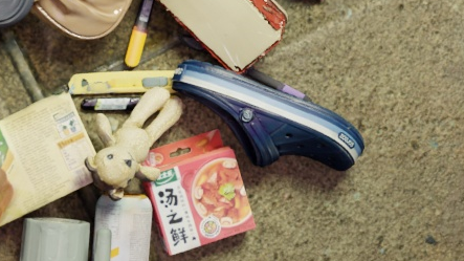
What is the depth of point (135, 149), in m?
1.094
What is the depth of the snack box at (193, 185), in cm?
117.5
